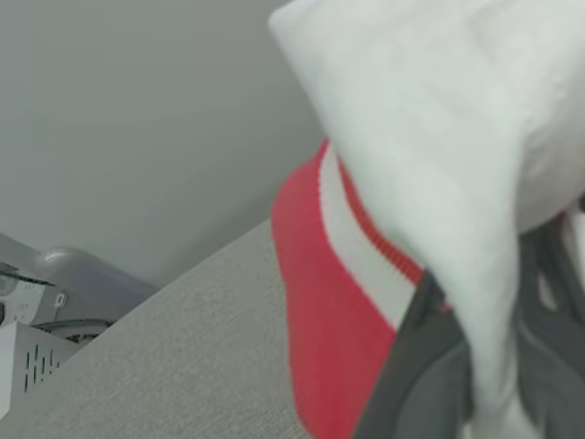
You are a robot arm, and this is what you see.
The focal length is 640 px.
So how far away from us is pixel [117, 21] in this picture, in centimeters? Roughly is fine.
approx. 50 centimeters

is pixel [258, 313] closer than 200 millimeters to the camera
no

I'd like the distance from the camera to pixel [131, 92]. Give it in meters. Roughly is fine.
approx. 0.55 meters

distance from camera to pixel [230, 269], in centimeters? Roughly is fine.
approx. 40 centimeters

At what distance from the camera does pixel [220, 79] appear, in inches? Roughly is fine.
approx. 22 inches

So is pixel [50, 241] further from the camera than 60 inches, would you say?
no

